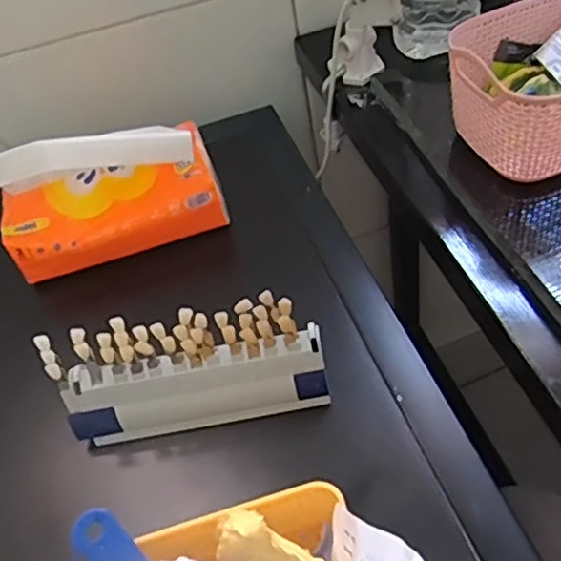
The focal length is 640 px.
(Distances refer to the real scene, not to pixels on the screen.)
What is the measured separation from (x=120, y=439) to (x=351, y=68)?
1.287 ft

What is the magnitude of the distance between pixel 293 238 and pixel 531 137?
223mm

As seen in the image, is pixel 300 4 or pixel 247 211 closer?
pixel 247 211

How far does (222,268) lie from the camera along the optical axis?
1.945 feet

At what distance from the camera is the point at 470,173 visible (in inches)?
21.06

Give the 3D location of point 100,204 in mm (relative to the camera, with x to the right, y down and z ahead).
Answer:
(-149, -64, 556)

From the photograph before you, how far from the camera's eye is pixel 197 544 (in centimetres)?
35.8

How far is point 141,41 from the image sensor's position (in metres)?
0.751

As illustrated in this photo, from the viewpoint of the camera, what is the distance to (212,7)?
70.4 cm

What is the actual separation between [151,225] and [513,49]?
13.27 inches

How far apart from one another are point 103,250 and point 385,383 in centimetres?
26.3

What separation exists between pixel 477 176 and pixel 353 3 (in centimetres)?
20.0

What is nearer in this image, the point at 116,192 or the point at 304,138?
the point at 116,192

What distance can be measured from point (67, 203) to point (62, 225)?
0.019m

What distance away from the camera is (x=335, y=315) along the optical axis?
0.511 m

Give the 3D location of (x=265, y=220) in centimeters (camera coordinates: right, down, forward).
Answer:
(-1.2, -5.3, 57.4)

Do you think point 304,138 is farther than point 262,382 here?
Yes

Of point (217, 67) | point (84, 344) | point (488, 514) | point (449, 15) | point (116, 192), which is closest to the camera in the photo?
point (488, 514)

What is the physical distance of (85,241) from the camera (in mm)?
549

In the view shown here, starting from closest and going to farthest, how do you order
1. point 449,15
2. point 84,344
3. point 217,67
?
1. point 84,344
2. point 449,15
3. point 217,67

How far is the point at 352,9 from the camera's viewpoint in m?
0.588

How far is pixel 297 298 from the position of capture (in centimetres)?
54.8

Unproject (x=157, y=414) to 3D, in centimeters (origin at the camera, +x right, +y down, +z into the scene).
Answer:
(-8.4, 9.4, 45.8)
